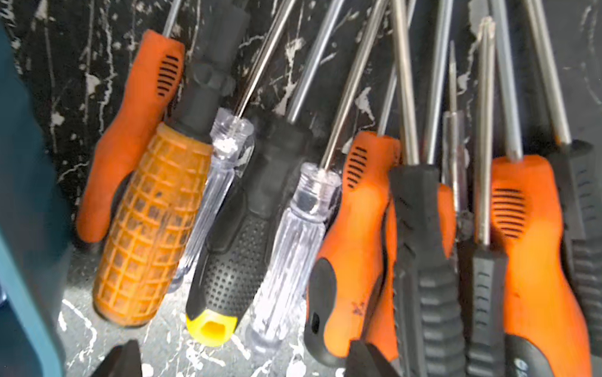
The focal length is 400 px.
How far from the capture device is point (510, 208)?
0.148 meters

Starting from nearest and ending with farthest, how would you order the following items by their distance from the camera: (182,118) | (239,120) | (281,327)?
(182,118) → (239,120) → (281,327)

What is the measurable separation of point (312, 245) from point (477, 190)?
6.1 centimetres

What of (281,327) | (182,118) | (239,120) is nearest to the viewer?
(182,118)

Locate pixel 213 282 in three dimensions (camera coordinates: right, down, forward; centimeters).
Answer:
(-3.3, 3.1, 14.8)

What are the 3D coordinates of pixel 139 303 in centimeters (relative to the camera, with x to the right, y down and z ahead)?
(-5.3, 3.4, 12.8)

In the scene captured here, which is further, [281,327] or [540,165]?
[281,327]

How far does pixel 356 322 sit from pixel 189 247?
65mm

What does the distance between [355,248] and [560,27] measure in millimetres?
100

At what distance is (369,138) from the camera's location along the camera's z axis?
0.480 feet

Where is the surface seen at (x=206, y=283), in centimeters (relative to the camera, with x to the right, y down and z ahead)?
(-3.6, 3.2, 14.9)

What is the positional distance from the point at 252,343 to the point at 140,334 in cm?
5.5

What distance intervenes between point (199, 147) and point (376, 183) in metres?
0.062

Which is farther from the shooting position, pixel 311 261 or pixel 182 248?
pixel 311 261

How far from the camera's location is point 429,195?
13.6cm

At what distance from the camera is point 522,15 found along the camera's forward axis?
0.145 meters

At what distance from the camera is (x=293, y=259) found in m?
0.161

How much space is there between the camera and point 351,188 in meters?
0.150

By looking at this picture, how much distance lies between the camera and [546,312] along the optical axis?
0.502 feet

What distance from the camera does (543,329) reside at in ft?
0.502

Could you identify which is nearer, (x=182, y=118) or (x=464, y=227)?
(x=182, y=118)

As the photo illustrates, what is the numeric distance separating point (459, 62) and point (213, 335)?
131 millimetres

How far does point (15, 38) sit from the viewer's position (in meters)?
0.142
